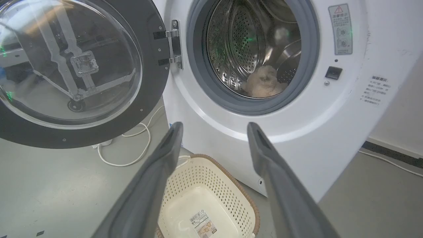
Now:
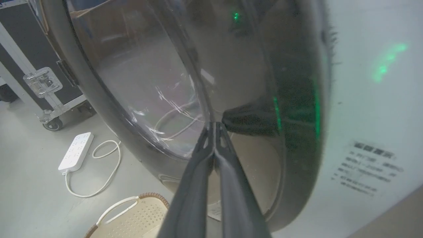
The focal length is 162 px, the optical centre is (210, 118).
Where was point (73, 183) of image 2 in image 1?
[106, 155]
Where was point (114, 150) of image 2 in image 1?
[142, 131]
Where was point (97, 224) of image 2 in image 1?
hidden
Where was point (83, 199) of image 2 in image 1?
[118, 167]
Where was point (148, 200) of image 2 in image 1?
[195, 161]
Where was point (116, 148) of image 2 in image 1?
[145, 129]
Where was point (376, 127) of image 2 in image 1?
[380, 68]
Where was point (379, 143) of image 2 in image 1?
[381, 75]
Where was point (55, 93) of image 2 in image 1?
[91, 75]
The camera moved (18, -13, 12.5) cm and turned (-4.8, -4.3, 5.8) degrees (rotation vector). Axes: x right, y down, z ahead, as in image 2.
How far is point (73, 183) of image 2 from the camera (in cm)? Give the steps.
Match in image 1: (106, 155)
Lens distortion: too large to triangulate
Depth by eye ≈ 68.5 cm
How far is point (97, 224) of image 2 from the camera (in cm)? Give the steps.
Match in image 1: hidden, so can't triangulate
Depth by eye ≈ 39.0 cm
